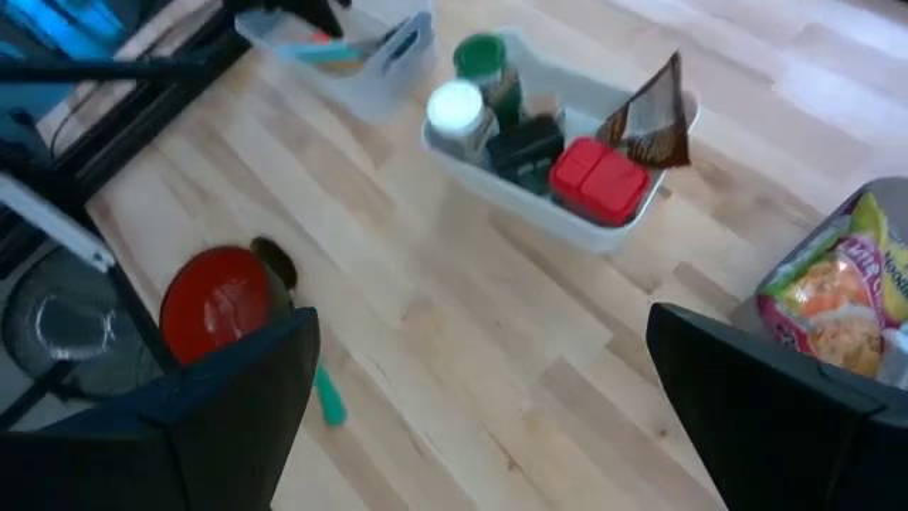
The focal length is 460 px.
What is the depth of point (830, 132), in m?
0.393
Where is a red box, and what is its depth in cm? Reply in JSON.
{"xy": [599, 180], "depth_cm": 33.7}
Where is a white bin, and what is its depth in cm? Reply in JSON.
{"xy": [514, 202], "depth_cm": 39.1}
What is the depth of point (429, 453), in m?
0.388
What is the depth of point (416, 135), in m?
0.493
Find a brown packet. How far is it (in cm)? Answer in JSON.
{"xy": [653, 115], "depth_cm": 34.8}
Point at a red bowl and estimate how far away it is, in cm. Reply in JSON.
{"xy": [220, 307], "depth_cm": 43.7}
